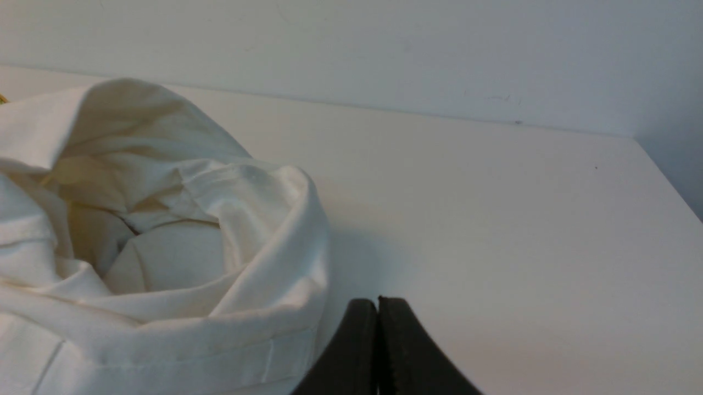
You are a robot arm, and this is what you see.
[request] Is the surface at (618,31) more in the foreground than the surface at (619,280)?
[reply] nope
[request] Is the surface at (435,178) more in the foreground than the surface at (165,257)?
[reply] nope
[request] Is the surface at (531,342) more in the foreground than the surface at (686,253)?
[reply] yep
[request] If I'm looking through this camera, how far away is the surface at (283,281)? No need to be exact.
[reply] approx. 28 cm
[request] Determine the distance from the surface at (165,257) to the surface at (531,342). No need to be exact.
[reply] approx. 27 cm
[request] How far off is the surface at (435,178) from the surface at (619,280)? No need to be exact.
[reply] approx. 17 cm
